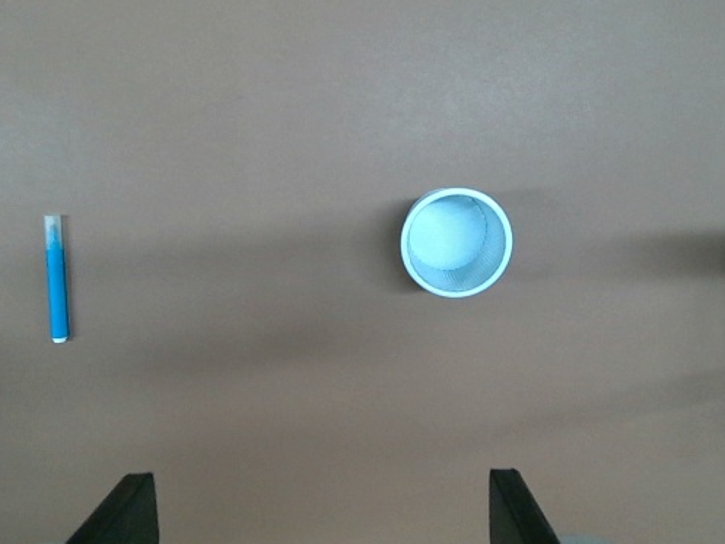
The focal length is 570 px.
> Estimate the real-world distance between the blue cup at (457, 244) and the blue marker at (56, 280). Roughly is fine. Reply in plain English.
From the blue cup at (457, 244) to the blue marker at (56, 280) it is 403 mm.
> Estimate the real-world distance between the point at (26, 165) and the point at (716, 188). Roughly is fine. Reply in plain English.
From the point at (26, 165) to the point at (716, 188) it is 671 mm.
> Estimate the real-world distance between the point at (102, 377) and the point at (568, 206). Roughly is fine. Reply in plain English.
From the point at (102, 377) to the point at (568, 206) it is 509 mm.
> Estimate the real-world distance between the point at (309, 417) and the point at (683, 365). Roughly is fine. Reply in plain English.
From the point at (309, 417) to the point at (683, 365) it is 388 mm.
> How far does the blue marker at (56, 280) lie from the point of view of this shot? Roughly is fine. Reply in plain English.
The range from the camera to the blue marker at (56, 280) is 565 mm.
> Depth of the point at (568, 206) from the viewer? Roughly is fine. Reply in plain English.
The camera is separated from the point at (568, 206) by 544 mm.
